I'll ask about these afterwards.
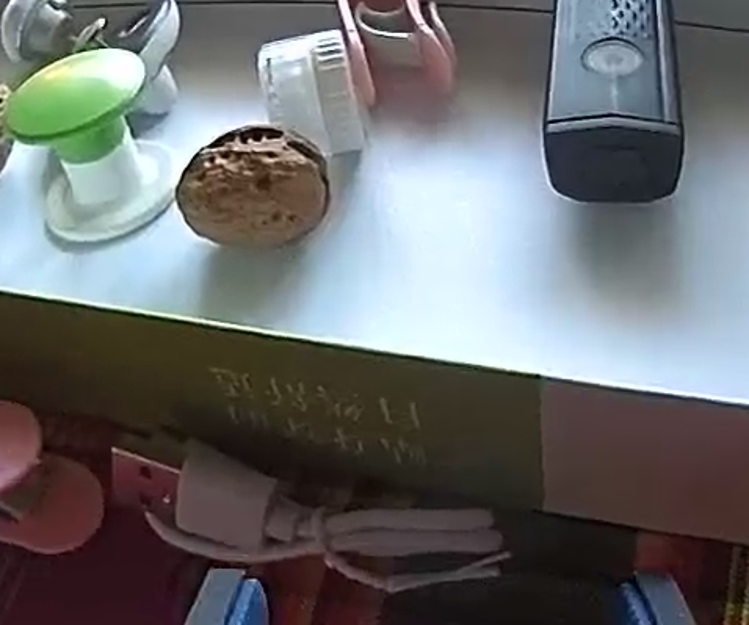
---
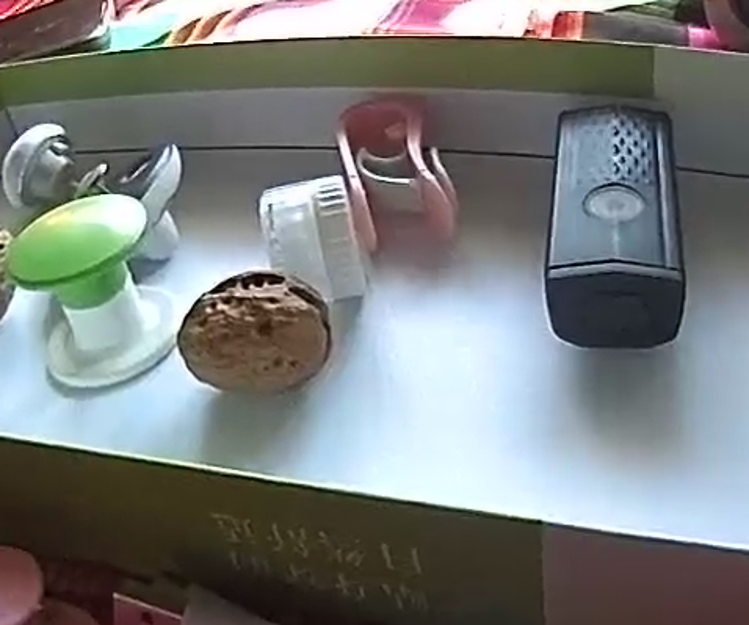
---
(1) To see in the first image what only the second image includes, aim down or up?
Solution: Up.
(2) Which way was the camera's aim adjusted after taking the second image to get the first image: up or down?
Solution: Down.
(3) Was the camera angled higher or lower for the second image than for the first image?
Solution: Higher.
